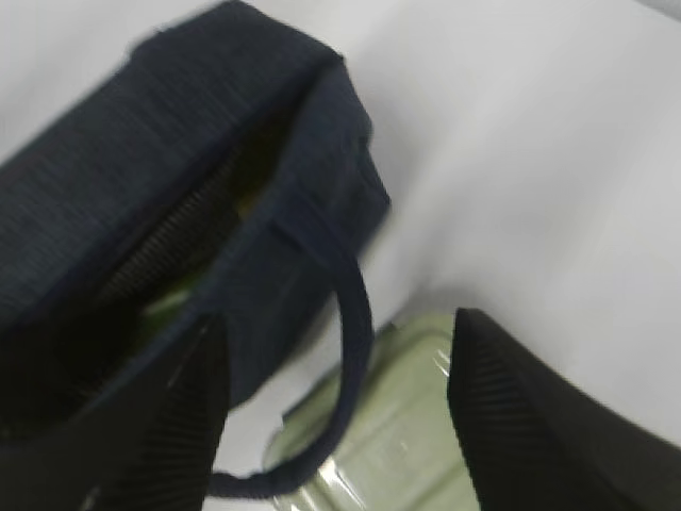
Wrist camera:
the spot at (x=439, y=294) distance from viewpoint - 346 mm
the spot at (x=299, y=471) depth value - 217 mm
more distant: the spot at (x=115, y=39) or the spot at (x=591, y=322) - the spot at (x=115, y=39)
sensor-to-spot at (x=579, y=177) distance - 353 mm
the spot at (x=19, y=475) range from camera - 62 mm
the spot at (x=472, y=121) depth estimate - 369 mm
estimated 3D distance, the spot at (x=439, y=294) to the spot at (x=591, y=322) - 95 mm
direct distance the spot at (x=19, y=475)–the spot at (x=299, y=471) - 171 mm
